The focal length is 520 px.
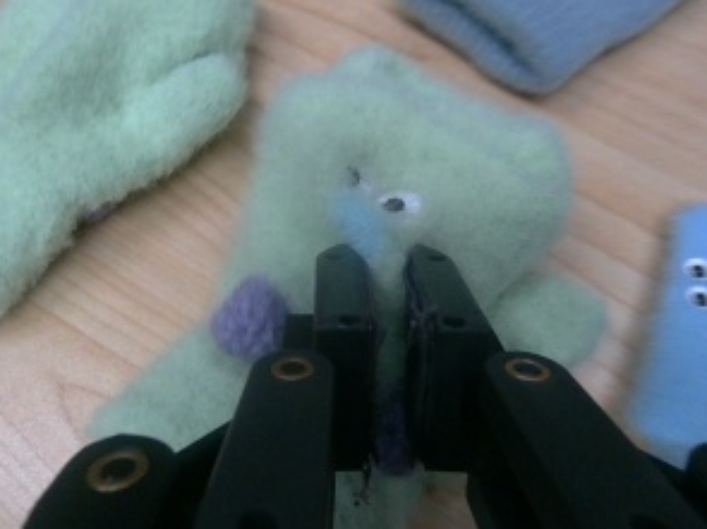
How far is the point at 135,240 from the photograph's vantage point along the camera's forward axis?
128 millimetres

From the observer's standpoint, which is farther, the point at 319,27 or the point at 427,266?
the point at 319,27

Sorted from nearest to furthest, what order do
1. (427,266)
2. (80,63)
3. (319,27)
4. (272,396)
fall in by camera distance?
(272,396) → (427,266) → (80,63) → (319,27)

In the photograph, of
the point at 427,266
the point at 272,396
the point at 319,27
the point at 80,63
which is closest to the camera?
the point at 272,396

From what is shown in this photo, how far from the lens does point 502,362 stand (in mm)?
72

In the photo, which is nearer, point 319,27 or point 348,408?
point 348,408

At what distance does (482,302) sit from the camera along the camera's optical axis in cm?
10.0

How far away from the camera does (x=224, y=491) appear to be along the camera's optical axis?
1.97 inches

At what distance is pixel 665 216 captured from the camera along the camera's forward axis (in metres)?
0.134

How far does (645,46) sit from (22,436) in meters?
0.194

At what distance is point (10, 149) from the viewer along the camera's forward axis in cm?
11.4

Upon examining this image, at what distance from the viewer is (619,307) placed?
12.4cm

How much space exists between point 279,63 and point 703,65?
12.2cm

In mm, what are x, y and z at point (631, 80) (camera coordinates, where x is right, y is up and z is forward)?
(79, 53, 152)

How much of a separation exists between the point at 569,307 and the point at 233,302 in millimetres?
64

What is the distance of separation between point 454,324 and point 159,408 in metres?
0.055

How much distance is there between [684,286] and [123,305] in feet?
0.418

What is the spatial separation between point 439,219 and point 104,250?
0.273 ft

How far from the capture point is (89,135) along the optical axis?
0.389ft

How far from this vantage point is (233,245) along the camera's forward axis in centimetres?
12.5

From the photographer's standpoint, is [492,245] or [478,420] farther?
[492,245]

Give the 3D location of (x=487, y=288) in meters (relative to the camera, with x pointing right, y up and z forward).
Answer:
(0.025, -0.005, 0.100)

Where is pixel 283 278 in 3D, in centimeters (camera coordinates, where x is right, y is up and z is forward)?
(-1.3, -0.3, 9.9)
